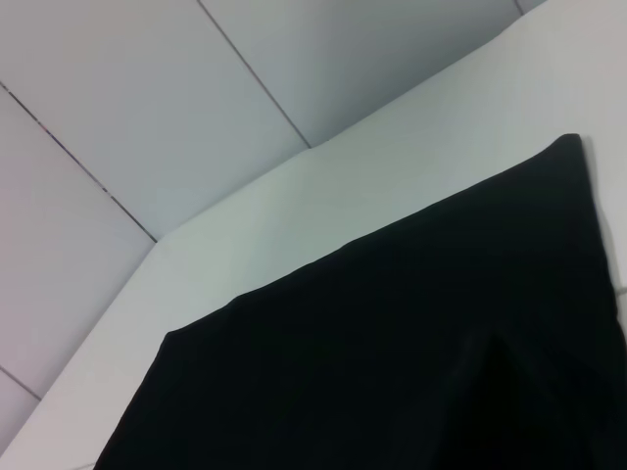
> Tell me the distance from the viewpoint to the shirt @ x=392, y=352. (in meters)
About 0.440m
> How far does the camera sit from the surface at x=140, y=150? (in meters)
About 1.081m
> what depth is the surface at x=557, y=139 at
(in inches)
About 20.1in
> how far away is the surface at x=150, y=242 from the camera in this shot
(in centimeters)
About 119.3cm
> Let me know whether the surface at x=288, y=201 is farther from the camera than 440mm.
Yes
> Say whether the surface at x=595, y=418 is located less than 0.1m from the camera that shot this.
No
